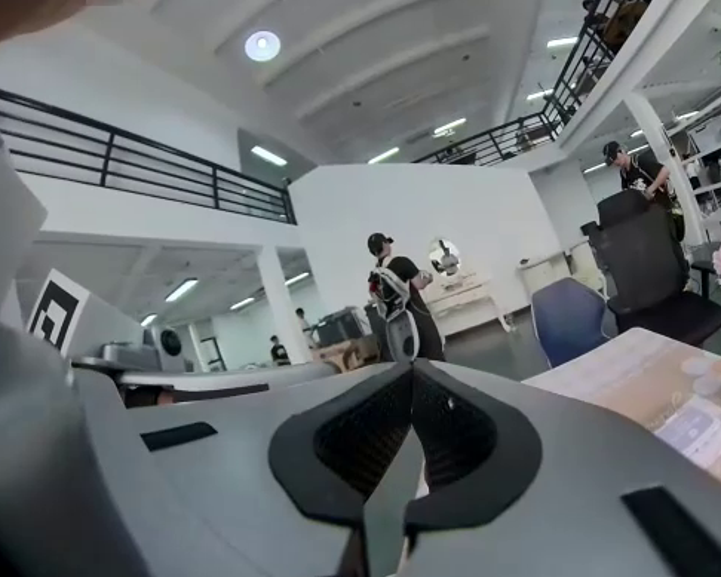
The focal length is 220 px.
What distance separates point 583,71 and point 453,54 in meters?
2.96

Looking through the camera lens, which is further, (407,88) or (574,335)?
(407,88)

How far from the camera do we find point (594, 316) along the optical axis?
769 mm

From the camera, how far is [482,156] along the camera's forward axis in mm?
3853

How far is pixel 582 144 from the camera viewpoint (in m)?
2.35

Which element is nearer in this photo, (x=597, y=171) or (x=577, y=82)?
(x=577, y=82)

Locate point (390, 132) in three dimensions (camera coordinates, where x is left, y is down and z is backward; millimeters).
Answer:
(-722, -4445, -5442)

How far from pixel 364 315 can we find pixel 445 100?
5.98 m

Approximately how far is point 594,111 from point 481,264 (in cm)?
318.4

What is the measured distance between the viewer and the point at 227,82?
299.0cm

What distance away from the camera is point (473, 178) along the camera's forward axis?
103.83 inches

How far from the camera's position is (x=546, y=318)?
0.90 metres

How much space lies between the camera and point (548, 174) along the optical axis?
3.65 m

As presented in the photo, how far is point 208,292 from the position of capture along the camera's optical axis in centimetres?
467.1

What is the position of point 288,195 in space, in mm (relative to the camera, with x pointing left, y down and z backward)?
(1346, -1632, -3826)

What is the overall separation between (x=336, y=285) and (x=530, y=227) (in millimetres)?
2973

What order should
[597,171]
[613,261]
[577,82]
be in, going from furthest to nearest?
[597,171] → [577,82] → [613,261]

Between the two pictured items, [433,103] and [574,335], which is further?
[433,103]

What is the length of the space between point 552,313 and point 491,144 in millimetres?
4886

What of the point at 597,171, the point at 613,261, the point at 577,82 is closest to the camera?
the point at 613,261

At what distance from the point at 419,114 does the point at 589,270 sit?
5.71 meters

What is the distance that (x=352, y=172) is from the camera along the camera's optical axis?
3274 mm

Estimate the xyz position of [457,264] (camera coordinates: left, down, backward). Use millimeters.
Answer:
(-1303, -300, -2818)
